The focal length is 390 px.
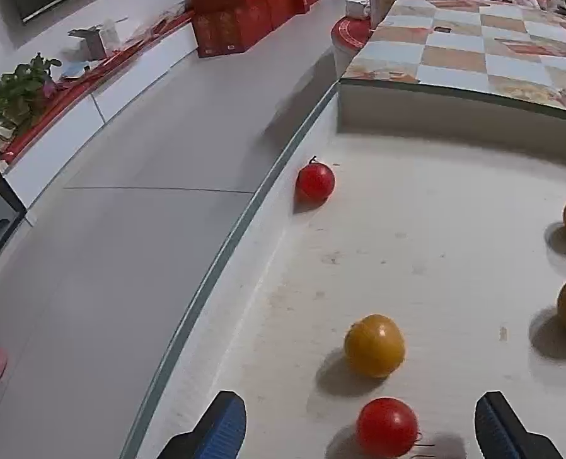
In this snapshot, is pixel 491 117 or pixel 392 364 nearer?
pixel 392 364

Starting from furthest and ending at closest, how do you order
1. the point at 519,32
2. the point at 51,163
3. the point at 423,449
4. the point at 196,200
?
the point at 51,163 > the point at 196,200 > the point at 519,32 > the point at 423,449

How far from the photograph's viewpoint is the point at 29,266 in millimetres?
1198

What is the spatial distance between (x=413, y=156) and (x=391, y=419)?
0.551ft

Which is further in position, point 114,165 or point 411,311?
point 114,165

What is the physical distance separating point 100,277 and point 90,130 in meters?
0.888

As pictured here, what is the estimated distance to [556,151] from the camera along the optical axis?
0.209 metres

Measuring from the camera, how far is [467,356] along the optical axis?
0.130m

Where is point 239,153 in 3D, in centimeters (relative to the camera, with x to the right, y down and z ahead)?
(-15.4, -26.3, 133.1)

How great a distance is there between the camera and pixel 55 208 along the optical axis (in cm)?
140.2

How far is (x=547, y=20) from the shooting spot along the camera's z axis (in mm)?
439

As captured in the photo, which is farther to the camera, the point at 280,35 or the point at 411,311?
the point at 280,35

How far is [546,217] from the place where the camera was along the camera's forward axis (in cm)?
17.3

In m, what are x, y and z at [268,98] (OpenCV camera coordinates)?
(-0.077, -0.559, 1.599)

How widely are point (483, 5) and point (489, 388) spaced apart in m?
0.612

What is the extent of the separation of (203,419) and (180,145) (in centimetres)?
147.1

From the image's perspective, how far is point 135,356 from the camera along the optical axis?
2.822 feet

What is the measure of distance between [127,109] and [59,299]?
110.0cm

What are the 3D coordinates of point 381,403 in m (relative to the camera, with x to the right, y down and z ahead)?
(0.030, 0.054, 0.110)

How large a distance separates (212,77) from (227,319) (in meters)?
1.970

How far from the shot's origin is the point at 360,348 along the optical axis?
0.125 metres

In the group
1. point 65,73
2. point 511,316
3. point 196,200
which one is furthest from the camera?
point 65,73

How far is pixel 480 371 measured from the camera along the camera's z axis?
0.408ft
